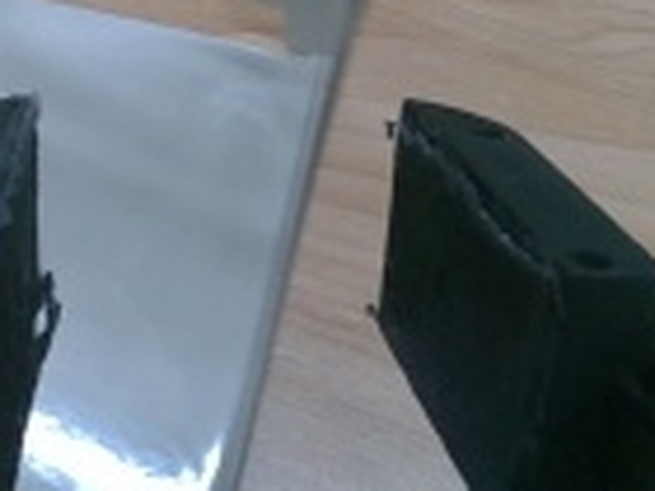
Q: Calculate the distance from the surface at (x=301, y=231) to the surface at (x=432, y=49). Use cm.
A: It comes to 6.2 centimetres.
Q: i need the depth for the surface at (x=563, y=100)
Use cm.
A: Close to 21.7 centimetres.
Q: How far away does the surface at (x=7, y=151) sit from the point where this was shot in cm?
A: Looks like 8.9 centimetres.
